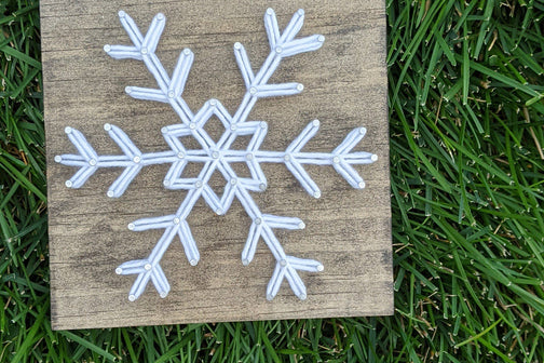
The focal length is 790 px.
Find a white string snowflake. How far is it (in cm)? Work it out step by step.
Location: (215, 153)
Edges: (66, 126), (363, 187)
Size in the image = √((363 − 66)² + (187 − 126)²) = 303 px
True size ≈ 12.2 cm
Distance from the camera = focal length × true size / size in the image = 790 × 12.2 / 303 = 31.8 cm
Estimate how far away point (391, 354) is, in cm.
34.0
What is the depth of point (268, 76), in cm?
31.9
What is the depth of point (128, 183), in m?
0.319
